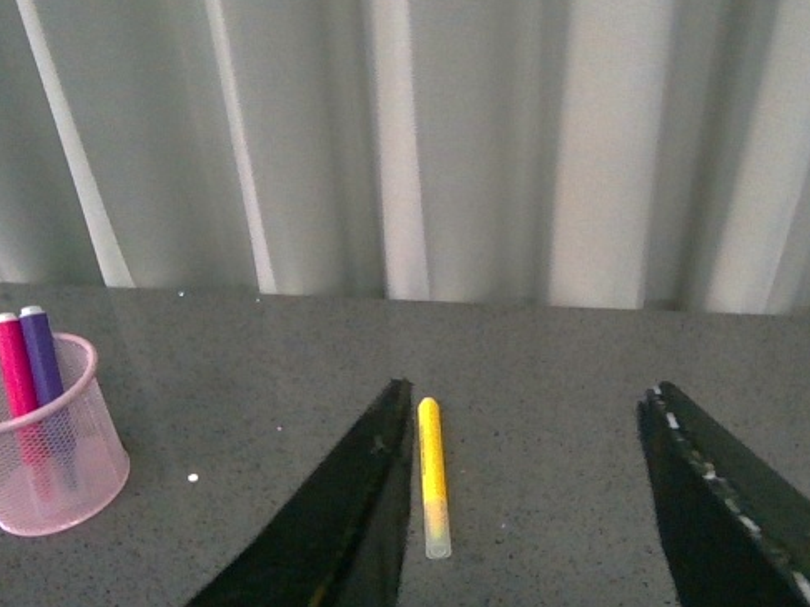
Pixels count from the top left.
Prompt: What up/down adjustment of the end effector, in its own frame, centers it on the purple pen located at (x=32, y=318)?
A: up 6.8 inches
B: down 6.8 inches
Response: B

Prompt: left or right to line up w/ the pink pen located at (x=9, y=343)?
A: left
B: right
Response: A

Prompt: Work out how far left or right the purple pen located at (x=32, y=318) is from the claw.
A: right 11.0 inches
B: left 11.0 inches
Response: B

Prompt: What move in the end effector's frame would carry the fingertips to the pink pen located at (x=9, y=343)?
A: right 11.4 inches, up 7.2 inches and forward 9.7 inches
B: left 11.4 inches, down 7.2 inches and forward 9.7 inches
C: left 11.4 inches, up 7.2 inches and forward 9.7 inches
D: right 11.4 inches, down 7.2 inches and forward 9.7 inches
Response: B

